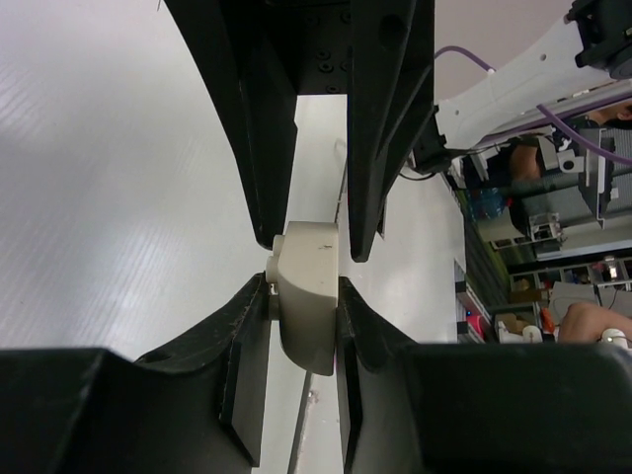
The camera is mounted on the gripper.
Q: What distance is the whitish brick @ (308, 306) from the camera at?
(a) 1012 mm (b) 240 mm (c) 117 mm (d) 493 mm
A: c
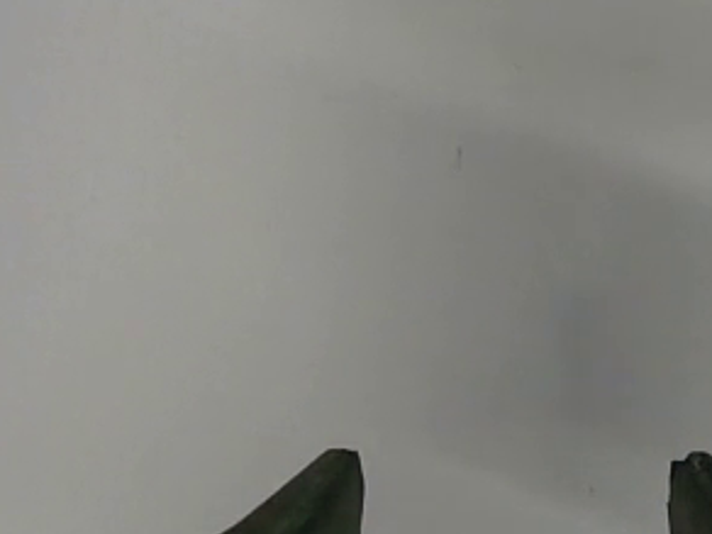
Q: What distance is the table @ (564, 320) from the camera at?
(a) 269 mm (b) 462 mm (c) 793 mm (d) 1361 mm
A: a
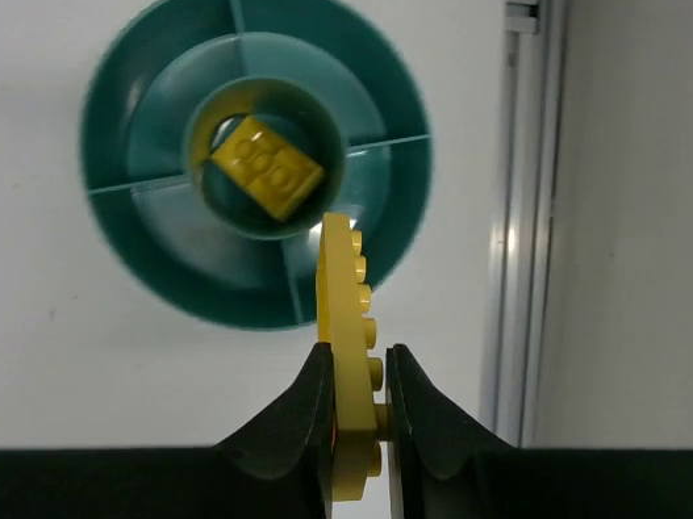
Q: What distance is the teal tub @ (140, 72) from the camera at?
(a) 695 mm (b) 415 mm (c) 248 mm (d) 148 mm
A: c
